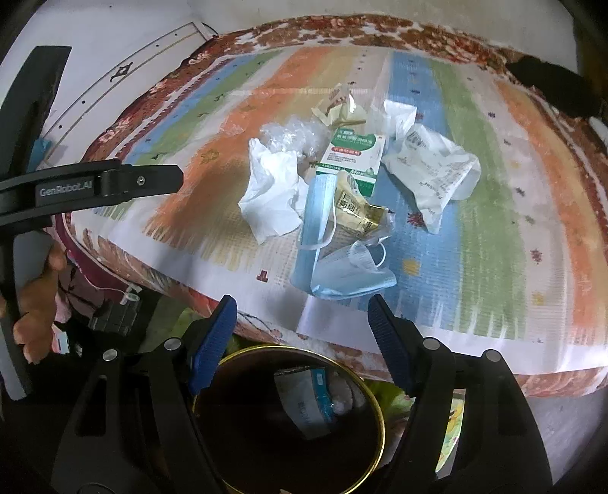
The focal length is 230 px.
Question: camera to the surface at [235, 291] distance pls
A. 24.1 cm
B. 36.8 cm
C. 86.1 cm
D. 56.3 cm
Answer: A

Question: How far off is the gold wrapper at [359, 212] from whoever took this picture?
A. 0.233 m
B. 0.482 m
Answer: A

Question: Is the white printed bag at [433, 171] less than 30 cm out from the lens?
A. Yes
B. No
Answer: A

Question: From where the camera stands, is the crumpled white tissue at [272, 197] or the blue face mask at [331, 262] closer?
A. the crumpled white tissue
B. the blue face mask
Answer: B

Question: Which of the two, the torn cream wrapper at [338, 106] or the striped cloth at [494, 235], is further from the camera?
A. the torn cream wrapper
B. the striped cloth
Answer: A

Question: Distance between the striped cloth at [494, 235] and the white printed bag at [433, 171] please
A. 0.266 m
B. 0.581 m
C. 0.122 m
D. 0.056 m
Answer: C

